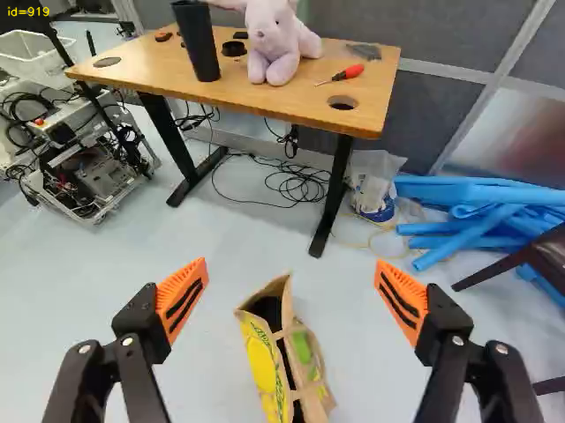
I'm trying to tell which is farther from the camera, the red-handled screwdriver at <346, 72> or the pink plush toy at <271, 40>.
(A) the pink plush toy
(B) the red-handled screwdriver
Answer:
B
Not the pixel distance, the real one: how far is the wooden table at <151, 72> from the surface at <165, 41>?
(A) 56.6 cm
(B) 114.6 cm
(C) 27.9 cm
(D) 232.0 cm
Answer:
C
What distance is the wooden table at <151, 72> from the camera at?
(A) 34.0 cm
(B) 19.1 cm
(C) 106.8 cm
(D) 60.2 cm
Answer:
D
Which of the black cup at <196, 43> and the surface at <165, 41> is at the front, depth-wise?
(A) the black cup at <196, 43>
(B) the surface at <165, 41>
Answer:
A
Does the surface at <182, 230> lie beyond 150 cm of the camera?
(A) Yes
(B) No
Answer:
B
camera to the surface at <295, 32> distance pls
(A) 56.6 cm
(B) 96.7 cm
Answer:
A
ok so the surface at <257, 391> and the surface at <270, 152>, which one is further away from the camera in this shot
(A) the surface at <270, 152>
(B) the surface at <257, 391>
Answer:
A
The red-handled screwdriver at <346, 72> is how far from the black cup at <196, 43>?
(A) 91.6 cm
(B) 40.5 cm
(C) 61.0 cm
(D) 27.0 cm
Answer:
B
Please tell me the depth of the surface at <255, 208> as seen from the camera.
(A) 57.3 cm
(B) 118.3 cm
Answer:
B
